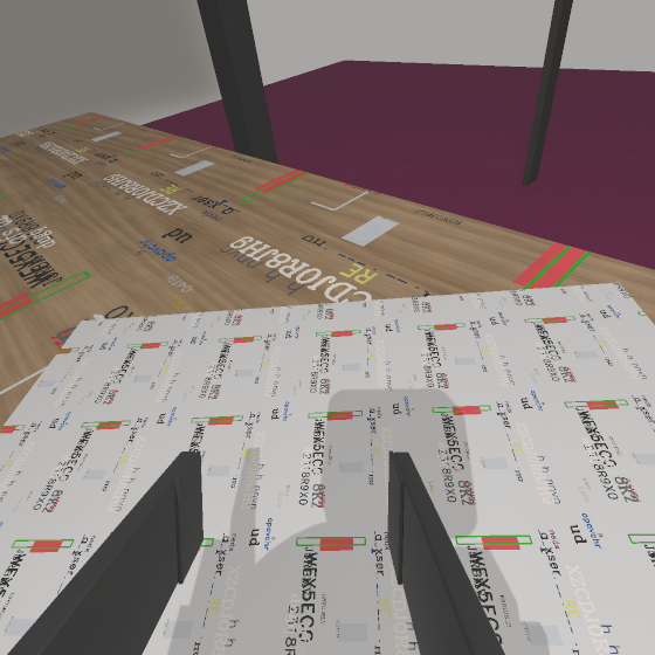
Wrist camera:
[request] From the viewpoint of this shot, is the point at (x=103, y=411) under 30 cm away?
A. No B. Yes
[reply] B
